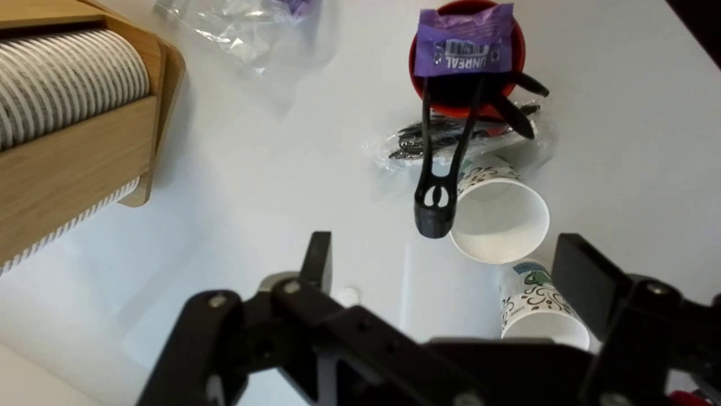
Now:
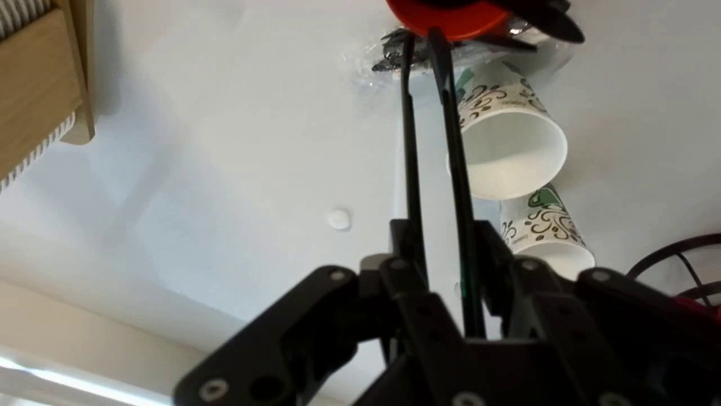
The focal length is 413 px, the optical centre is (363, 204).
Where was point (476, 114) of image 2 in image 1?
[473, 184]
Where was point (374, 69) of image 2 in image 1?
[390, 155]
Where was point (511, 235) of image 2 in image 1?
[509, 309]
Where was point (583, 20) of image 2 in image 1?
[558, 126]
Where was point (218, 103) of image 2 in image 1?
[257, 180]
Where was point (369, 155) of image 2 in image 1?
[381, 234]
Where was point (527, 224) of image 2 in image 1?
[523, 298]
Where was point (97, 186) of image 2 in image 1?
[134, 252]
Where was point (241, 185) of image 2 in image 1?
[264, 257]
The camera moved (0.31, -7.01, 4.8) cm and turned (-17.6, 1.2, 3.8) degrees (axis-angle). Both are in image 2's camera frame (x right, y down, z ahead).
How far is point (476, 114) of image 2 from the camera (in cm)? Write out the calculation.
Same point in image 1: (473, 184)
Lens distortion: small
Corrected for the turn = (473, 184) rotated by (17.6, -1.2, -3.8) degrees = (465, 44)
Disparity in y = 44 − 114 = -70 px
Pixels from centre = 44 − 204 = -160 px
Depth = (focal length × move down − pixels from centre × move ahead) ÷ disparity = (413 × (-7.01) − (-160) × 4.8) ÷ (-70) = (-2895.13 − (-768)) ÷ (-70) = -2127.13 ÷ (-70) = 30.4 cm
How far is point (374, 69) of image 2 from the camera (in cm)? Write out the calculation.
Same point in image 1: (390, 155)
Lens distortion: small
Corrected for the turn = (390, 155) rotated by (17.6, -1.2, -3.8) degrees = (375, 16)
Disparity in y = 16 − 69 = -53 px
Pixels from centre = 16 − 204 = -188 px
Depth = (focal length × move down − pixels from centre × move ahead) ÷ disparity = (413 × (-7.01) − (-188) × 4.8) ÷ (-53) = (-2895.13 − (-902.4)) ÷ (-53) = -1992.73 ÷ (-53) = 37.6 cm
